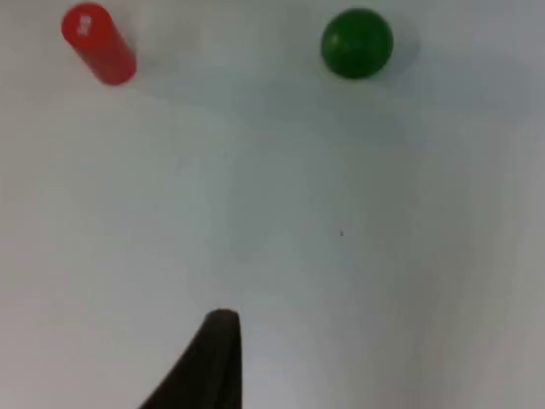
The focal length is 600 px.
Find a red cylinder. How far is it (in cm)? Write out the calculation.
Location: (97, 44)
Edges: (82, 58), (117, 29)
Apparent size = sqrt((117 - 82)**2 + (58 - 29)**2) = 45 px
True size ~ 2.7 cm
Depth = focal length * true size / apparent size = 600 * 2.7 / 45 = 36.0 cm
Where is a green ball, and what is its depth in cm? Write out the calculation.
Location: (356, 41)
Edges: (320, 43), (393, 43)
Apparent size = 393 - 320 = 73 px
True size ~ 4.4 cm
Depth = focal length * true size / apparent size = 600 * 4.4 / 73 = 36.2 cm
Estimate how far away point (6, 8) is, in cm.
41.6
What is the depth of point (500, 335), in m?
0.354
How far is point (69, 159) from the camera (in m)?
0.390
